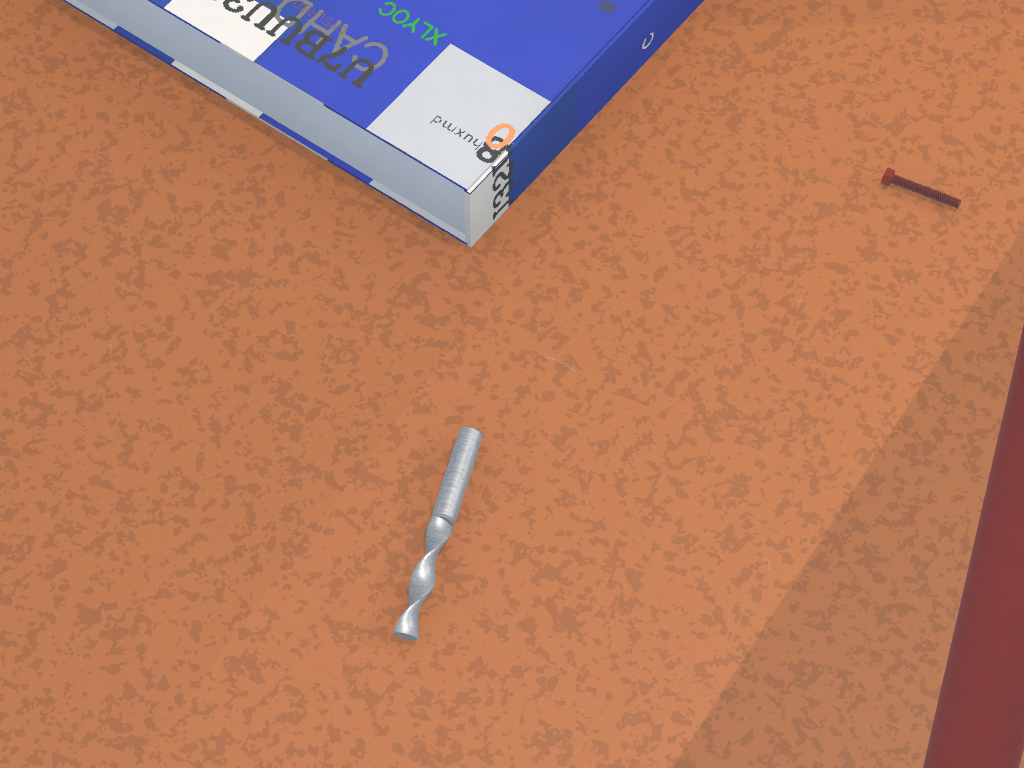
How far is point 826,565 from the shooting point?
849 mm

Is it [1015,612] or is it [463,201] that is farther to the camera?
[463,201]

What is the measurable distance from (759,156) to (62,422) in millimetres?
211

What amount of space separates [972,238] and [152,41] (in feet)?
0.79

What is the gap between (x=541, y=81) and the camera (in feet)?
2.98

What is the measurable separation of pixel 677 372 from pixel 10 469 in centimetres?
18.0

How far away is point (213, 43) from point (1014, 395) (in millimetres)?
439

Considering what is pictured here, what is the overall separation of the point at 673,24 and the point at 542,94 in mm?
62

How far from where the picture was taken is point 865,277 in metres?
0.90

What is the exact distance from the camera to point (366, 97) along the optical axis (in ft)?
2.96

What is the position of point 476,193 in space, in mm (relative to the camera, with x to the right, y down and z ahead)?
(-10, -52, 890)

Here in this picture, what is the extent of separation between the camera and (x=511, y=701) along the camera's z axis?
0.83 metres

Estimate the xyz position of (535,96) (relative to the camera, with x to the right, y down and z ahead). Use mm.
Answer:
(7, -80, 904)

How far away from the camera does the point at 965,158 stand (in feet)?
3.03

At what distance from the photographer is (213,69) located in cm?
93.3

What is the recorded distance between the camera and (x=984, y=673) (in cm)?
59.1

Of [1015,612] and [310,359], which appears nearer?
[1015,612]

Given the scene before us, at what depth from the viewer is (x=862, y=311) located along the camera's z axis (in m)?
0.90

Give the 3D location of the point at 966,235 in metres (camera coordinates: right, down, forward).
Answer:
(0.127, -0.041, 0.909)

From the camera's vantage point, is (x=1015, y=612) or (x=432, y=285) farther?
(x=432, y=285)

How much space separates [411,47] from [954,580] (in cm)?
21.5
